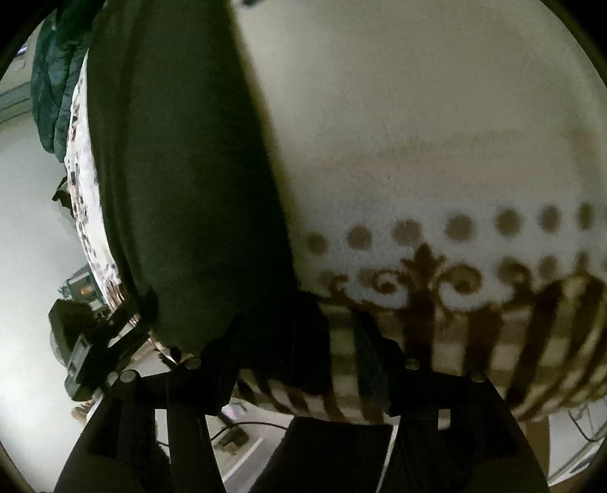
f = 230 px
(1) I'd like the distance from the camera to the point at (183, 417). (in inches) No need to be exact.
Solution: 2
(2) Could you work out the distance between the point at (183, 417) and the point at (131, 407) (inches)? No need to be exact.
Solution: 1
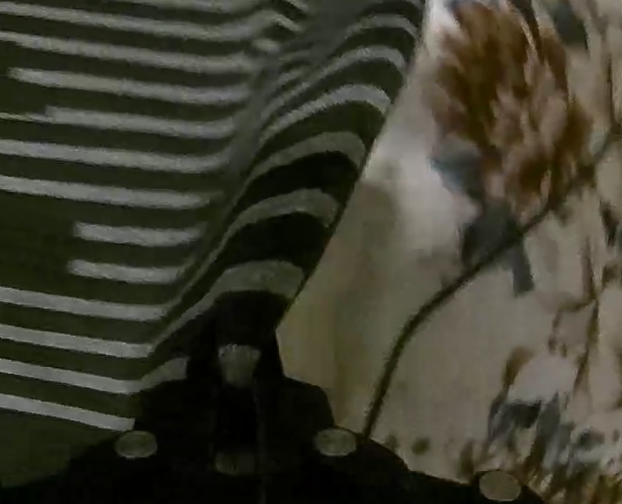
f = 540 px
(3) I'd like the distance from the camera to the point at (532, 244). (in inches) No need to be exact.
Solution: 12
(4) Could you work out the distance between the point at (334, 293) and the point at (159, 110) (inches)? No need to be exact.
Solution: 5
